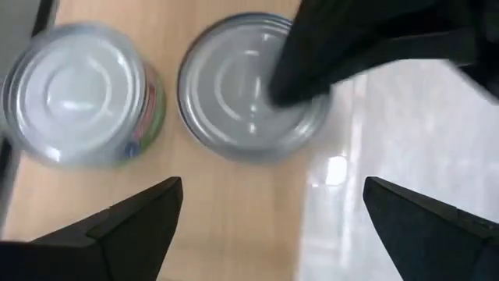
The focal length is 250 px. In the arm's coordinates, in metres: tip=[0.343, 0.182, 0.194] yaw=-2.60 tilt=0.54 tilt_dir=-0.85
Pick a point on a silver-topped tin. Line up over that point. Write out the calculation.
Silver-topped tin: at (252, 132)
Where the gripper would land: (276, 188)
Offset right in the image ≈ -0.010 m
Offset up in the image ≈ 0.026 m
Image right, in the arm's axes = (cos(yaw), sin(yaw)) = (cos(-2.60), sin(-2.60)) = (-0.857, -0.516)
Image up, in the arm's axes = (-sin(yaw), cos(yaw)) = (0.516, -0.857)
Move = offset right × image right + offset up × image up = -0.010 × (-0.857, -0.516) + 0.026 × (0.516, -0.857) = (0.022, -0.017) m
New position = tip + move = (0.343, 0.182) + (0.022, -0.017) = (0.365, 0.165) m
Distance to move = √(0.022² + (-0.017)²) = 0.028 m
Lined up already (within 0.02 m)? 0.028 ≥ 0.02, so no
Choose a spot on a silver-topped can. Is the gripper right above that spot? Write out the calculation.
Silver-topped can: at (83, 106)
Where the gripper would land: (276, 188)
Offset right in the image ≈ -0.099 m
Offset up in the image ≈ 0.042 m
Image right, in the arm's axes = (cos(yaw), sin(yaw)) = (cos(-2.60), sin(-2.60)) = (-0.857, -0.516)
Image up, in the arm's axes = (-sin(yaw), cos(yaw)) = (0.516, -0.857)
Move = offset right × image right + offset up × image up = -0.099 × (-0.857, -0.516) + 0.042 × (0.516, -0.857) = (0.107, 0.015) m
New position = tip + move = (0.343, 0.182) + (0.107, 0.015) = (0.450, 0.197) m
Distance to move = √(0.107² + 0.015²) = 0.108 m
Lined up (within 0.02 m)? 0.108 ≥ 0.02, so no
